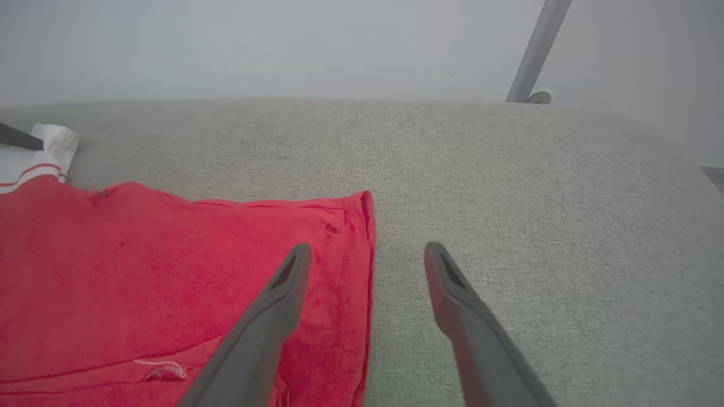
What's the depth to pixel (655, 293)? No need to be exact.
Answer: approximately 18 cm
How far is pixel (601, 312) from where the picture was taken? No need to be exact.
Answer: approximately 17 cm
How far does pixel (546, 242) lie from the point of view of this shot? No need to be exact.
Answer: approximately 20 cm
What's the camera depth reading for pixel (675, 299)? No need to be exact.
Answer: approximately 18 cm
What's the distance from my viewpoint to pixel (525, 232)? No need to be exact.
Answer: approximately 21 cm
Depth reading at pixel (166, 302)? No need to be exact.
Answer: approximately 18 cm
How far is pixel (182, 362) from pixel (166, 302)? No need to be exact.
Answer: approximately 4 cm
